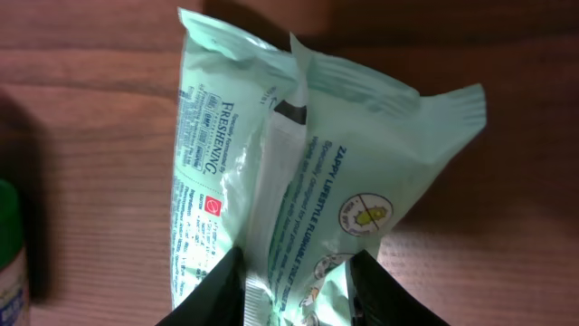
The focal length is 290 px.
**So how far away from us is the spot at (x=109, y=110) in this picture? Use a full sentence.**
From the look of it, the spot at (x=109, y=110) is 11.4 centimeters from the camera.

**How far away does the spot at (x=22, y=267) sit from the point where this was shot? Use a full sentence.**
In this image, the depth of the spot at (x=22, y=267) is roughly 13.4 centimeters.

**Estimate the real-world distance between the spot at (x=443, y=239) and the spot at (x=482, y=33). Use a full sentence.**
A straight line from the spot at (x=443, y=239) to the spot at (x=482, y=33) would be 6.4 centimeters long.

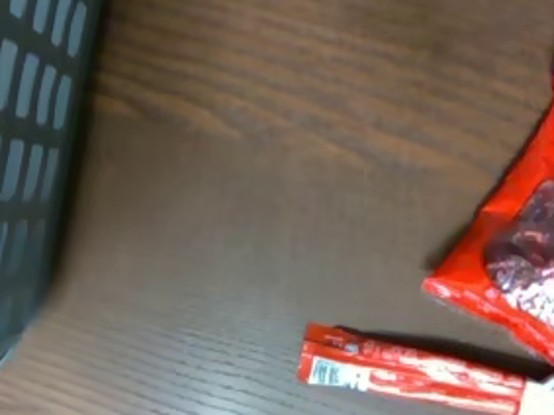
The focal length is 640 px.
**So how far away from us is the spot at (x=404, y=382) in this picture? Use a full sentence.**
From the look of it, the spot at (x=404, y=382) is 34.0 centimeters from the camera.

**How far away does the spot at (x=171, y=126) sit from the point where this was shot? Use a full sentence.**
In this image, the depth of the spot at (x=171, y=126) is roughly 36.9 centimeters.

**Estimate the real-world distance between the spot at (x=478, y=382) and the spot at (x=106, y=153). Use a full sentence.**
A straight line from the spot at (x=478, y=382) to the spot at (x=106, y=153) would be 24.4 centimeters long.

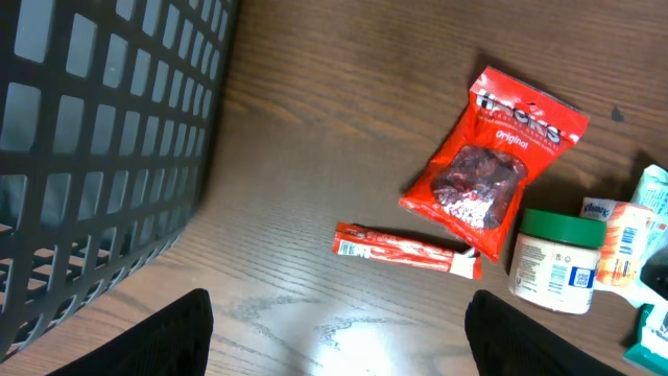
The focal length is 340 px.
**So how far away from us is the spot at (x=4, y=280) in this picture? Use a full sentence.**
From the look of it, the spot at (x=4, y=280) is 14.9 centimeters from the camera.

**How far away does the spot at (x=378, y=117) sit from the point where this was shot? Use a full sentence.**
In this image, the depth of the spot at (x=378, y=117) is roughly 35.3 centimeters.

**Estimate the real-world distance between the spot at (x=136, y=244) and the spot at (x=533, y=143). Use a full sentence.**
A straight line from the spot at (x=136, y=244) to the spot at (x=533, y=143) would be 34.3 centimeters long.

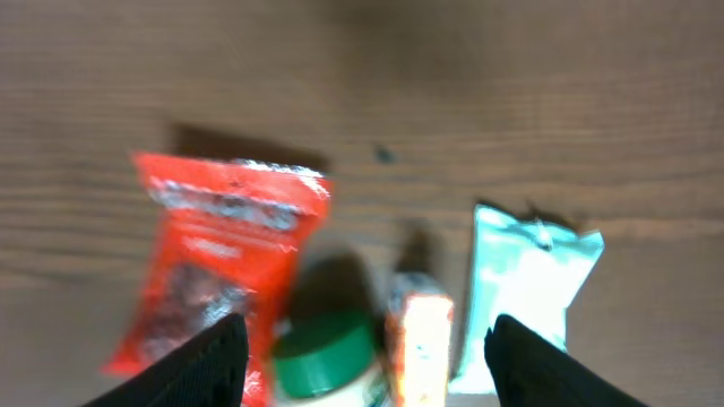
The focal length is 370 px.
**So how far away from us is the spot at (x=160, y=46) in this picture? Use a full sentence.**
From the look of it, the spot at (x=160, y=46) is 24.9 centimeters from the camera.

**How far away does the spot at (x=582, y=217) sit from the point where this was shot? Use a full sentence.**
In this image, the depth of the spot at (x=582, y=217) is roughly 26.8 centimeters.

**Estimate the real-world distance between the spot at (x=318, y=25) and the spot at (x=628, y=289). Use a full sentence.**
A straight line from the spot at (x=318, y=25) to the spot at (x=628, y=289) would be 29.7 centimeters long.

